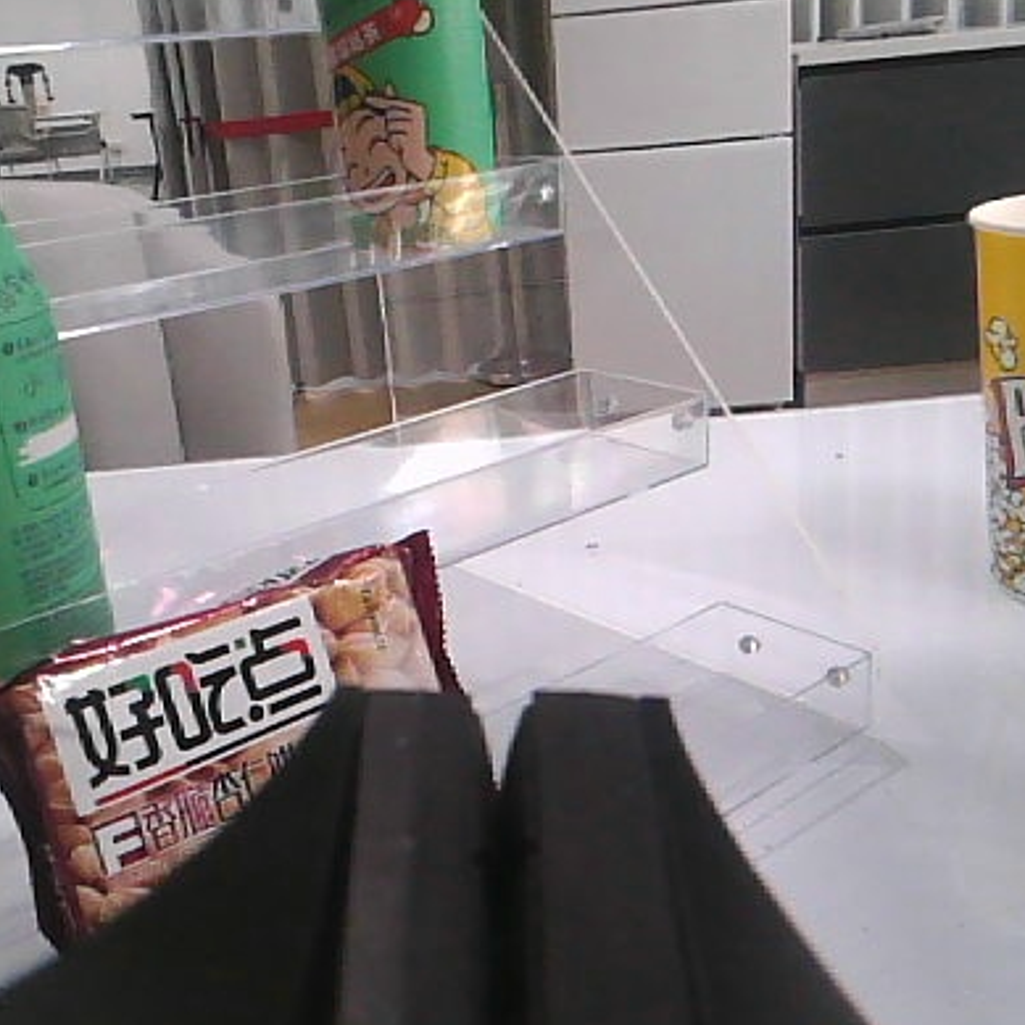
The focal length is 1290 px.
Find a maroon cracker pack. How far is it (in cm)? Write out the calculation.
Position in the image: (127, 744)
Opposite edges: (16, 820), (440, 621)
Span in pixels = sqrt((440 - 16)^2 + (820 - 621)^2) = 468 px
Physical span ≈ 13.3 cm
Distance = focal length * physical span / span in pixels = 1290 * 13.3 / 468 = 36.7 cm
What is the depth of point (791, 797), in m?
0.479
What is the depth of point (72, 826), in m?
0.333
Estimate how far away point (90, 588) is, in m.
0.383
